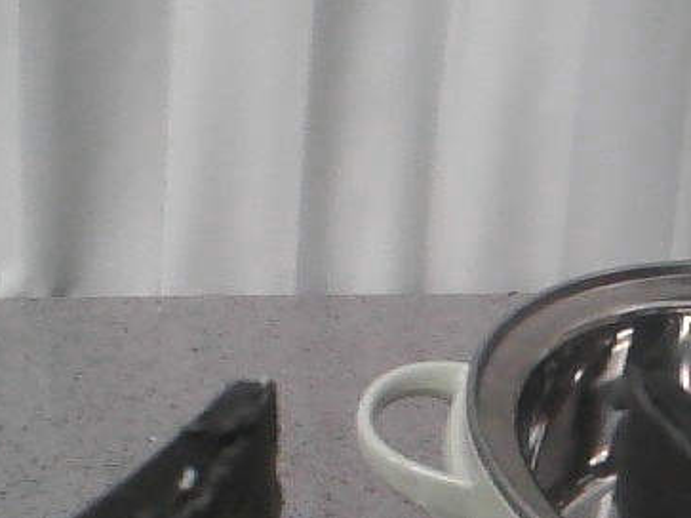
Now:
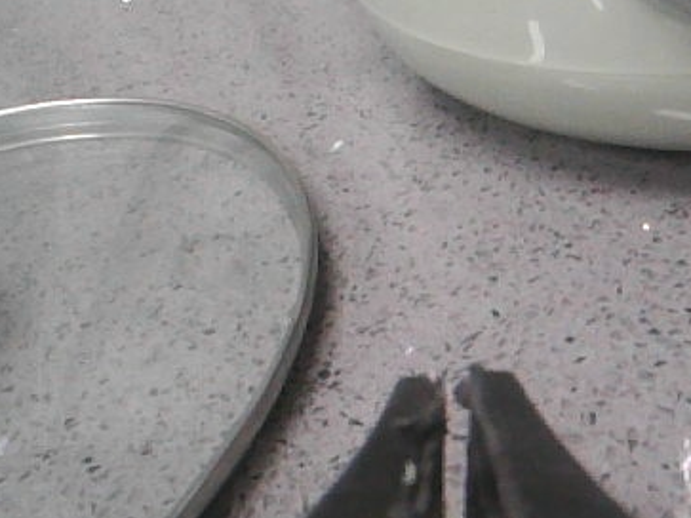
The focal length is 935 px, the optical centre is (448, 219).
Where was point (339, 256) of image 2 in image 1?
out of view
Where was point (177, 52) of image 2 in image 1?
out of view
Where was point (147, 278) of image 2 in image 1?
out of view
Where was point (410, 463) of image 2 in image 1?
on the gripper
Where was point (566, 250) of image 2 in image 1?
out of view
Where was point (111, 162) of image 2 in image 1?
out of view
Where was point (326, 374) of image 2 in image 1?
out of view
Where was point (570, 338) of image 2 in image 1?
out of view
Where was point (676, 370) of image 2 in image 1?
out of view
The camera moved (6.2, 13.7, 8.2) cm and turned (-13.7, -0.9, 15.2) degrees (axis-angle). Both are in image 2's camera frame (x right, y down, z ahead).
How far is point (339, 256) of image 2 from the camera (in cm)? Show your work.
In image 1: out of view, so can't triangulate
Depth ~ 23.4 cm
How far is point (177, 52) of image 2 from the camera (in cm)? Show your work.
In image 1: out of view, so can't triangulate
Depth ~ 36.8 cm
